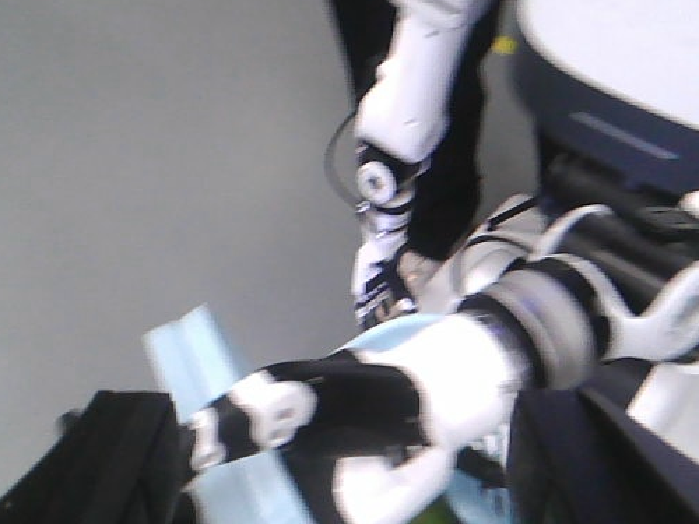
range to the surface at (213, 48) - 191 cm
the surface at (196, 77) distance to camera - 186 cm
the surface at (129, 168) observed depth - 165 cm
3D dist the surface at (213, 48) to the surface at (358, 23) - 110 cm
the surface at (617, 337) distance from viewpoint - 33 cm
